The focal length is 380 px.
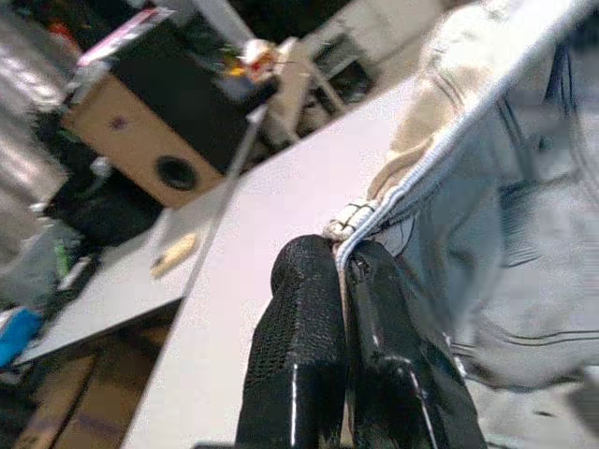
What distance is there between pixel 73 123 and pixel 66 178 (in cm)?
25.1

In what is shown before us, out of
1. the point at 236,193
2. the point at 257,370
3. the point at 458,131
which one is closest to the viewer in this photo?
the point at 257,370

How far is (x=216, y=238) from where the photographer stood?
73.5 cm

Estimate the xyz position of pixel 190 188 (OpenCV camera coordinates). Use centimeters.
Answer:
(-27.4, -9.2, 93.6)

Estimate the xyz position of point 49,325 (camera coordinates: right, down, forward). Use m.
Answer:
(-0.715, 0.280, 1.070)

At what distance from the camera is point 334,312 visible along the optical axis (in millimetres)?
67

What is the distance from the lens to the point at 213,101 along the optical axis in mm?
950

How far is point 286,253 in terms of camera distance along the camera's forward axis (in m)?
0.08

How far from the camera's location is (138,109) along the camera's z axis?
82.1cm

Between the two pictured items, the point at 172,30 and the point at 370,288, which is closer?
the point at 370,288

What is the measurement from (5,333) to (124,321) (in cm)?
52.3

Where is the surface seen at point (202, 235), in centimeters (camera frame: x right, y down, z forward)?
(-20.5, 1.9, 78.7)

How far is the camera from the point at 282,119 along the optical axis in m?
1.15

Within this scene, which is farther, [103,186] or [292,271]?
[103,186]

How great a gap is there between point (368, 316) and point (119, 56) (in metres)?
0.92

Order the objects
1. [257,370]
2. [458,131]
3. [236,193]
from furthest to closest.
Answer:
[236,193] → [458,131] → [257,370]

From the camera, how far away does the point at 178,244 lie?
0.80 m

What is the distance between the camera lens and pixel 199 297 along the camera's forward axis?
628mm

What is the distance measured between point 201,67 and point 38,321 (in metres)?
0.85

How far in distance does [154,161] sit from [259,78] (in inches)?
18.14

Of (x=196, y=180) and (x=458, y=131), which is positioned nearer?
(x=458, y=131)

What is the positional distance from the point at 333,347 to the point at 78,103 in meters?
0.97

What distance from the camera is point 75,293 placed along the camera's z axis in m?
1.06
